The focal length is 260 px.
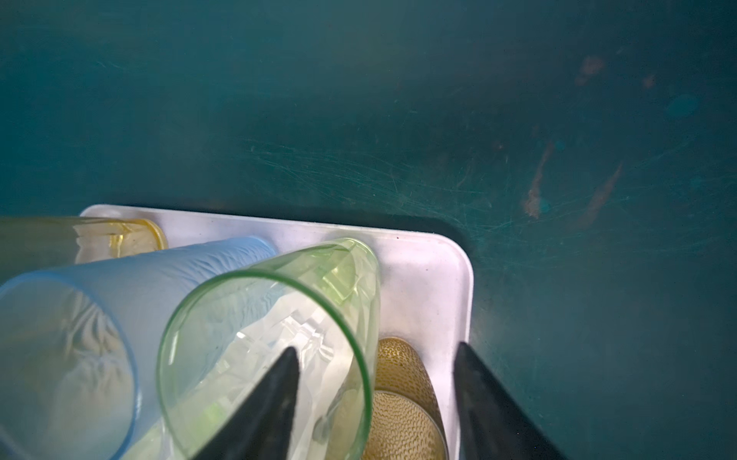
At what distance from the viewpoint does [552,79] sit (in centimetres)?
20.2

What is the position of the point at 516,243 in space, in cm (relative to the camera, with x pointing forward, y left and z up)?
(21.3, -12.0, -2.5)

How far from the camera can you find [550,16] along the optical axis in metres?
0.200

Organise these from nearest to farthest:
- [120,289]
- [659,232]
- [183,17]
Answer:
[120,289]
[659,232]
[183,17]

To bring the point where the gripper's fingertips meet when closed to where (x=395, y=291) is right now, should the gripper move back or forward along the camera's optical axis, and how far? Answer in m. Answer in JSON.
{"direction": "forward", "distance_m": 0.132}

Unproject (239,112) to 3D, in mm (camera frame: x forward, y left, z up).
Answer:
(240, 122, 86)

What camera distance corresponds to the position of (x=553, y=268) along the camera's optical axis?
0.688 feet

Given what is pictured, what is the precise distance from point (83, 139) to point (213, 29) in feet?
0.579

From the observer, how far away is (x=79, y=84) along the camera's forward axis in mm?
263

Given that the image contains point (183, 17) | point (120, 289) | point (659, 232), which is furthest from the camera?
point (183, 17)

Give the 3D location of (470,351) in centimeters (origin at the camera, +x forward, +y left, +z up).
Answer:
(8.9, -3.5, -4.5)

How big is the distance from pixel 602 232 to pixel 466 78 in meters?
0.157

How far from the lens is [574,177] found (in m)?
0.204

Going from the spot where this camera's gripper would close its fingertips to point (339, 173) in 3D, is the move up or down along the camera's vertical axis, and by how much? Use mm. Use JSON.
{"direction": "up", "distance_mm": 82}

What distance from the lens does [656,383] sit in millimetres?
203

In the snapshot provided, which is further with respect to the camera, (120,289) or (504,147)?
(504,147)

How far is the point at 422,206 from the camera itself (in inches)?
8.73

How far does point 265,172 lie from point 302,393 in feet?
0.559

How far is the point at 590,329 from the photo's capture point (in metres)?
0.208

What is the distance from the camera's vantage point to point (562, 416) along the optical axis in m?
0.215

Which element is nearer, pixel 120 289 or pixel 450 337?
pixel 120 289

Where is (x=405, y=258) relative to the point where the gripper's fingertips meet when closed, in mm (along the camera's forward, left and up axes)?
(129, -31, 13)

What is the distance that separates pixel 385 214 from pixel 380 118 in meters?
0.078

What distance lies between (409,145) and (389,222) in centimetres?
6.4

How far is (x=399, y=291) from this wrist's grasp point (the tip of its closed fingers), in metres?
0.135

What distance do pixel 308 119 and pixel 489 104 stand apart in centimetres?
15.4

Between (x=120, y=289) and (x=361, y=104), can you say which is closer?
(x=120, y=289)
